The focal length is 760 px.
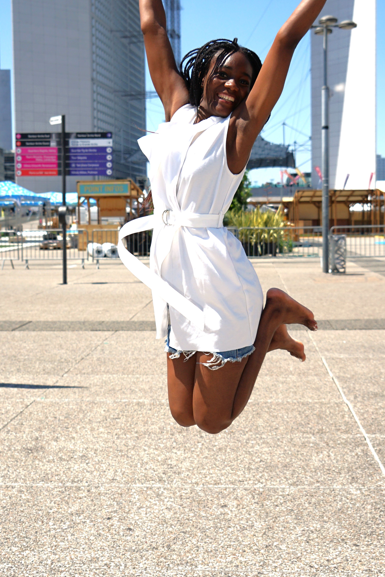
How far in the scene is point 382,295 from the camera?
14679mm

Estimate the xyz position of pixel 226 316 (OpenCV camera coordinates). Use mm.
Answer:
(119, 96, 2666)

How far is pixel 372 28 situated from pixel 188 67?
63.1m

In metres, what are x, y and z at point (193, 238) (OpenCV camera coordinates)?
(0.00, -0.18, 2.70)

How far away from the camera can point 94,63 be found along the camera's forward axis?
7372cm

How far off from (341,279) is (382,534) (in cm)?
1468

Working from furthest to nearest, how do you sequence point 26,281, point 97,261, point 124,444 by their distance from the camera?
point 97,261
point 26,281
point 124,444

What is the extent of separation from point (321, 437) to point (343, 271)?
46.8ft

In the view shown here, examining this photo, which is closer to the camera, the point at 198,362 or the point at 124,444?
the point at 198,362

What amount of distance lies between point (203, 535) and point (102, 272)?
1776 cm

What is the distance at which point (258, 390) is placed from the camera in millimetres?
6928

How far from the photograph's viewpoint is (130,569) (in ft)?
11.2

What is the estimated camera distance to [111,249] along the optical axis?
27.2 metres

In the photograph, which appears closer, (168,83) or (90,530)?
(168,83)

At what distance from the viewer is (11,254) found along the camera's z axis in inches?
1251

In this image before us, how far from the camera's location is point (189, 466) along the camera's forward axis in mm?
4852

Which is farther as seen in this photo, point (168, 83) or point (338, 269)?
point (338, 269)

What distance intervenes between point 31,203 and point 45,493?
171 feet

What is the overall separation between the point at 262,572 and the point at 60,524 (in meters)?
1.13

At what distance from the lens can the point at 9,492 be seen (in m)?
4.40

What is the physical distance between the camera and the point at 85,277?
19.9 metres

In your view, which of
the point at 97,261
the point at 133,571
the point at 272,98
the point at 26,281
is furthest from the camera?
the point at 97,261

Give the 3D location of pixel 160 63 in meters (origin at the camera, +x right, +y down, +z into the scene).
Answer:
(-0.12, -0.86, 2.87)
